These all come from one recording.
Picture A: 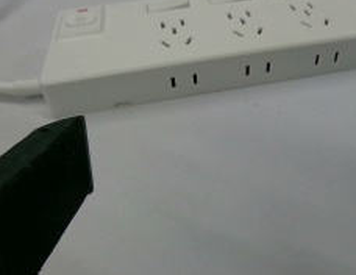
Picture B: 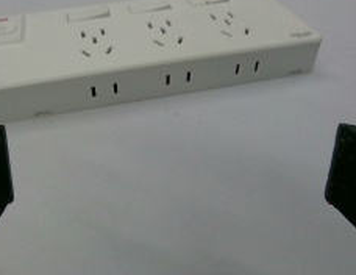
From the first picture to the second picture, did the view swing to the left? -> no
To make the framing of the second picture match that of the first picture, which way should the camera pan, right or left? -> left
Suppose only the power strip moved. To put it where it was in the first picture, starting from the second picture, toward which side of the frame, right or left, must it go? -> right
